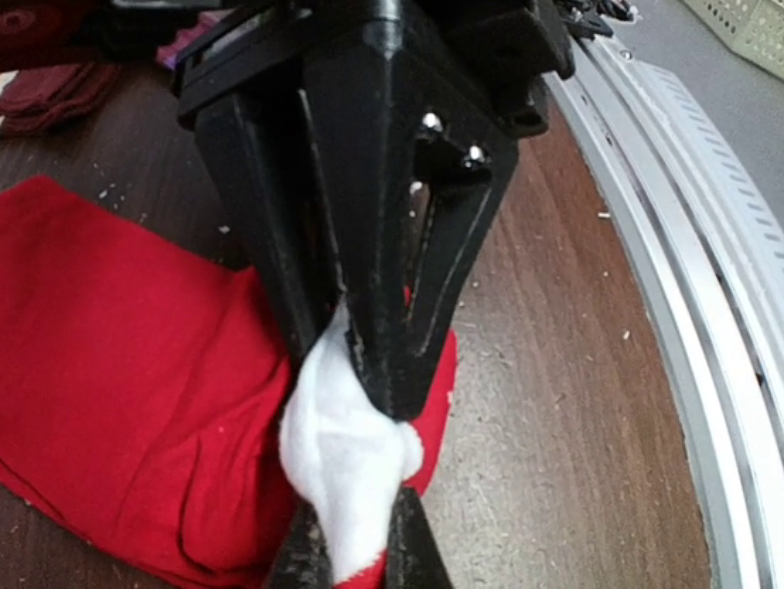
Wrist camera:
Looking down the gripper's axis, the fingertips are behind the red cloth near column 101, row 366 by 0.025 m.
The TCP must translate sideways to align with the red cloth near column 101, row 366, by 0.067 m to the left.
